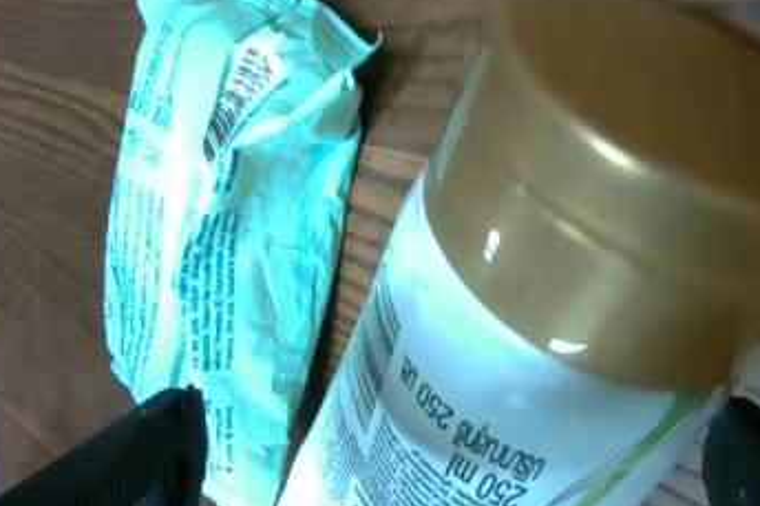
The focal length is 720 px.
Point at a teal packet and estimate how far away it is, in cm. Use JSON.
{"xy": [239, 140], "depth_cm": 14.1}
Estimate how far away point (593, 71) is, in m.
0.09
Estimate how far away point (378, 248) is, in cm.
16.1
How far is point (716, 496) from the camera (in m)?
0.09
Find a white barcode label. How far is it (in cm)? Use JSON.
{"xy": [255, 71], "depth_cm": 13.9}
